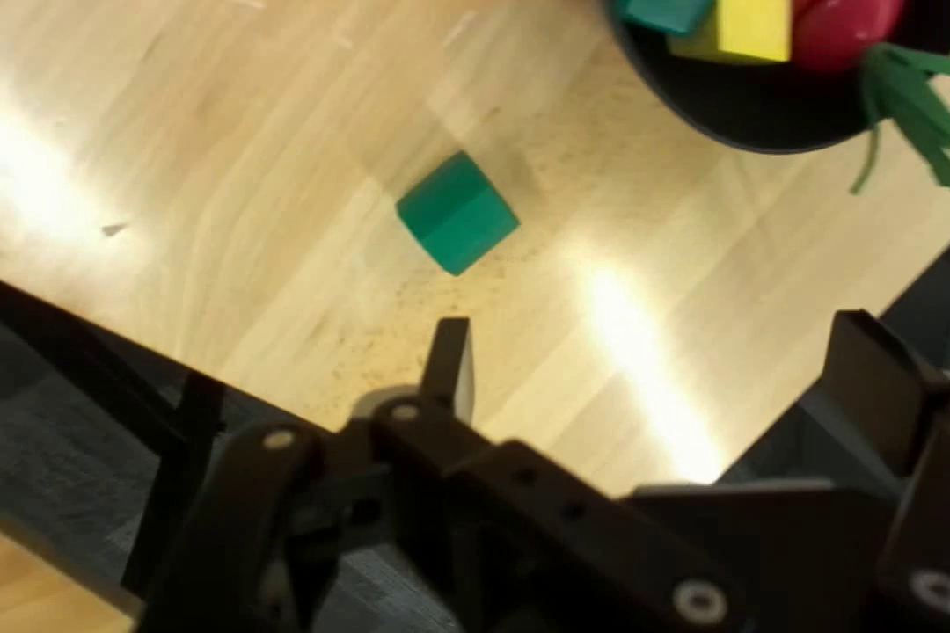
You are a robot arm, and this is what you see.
Is the measured width of the green block at [455, 214] above 0.02 meters?
Yep
Should the green block at [455, 214] go down or up in the frame in order to reach the bowl at [776, 108]?
Up
Relative to the green block at [455, 214], which way is the bowl at [776, 108] in the photo: right or left?
Right
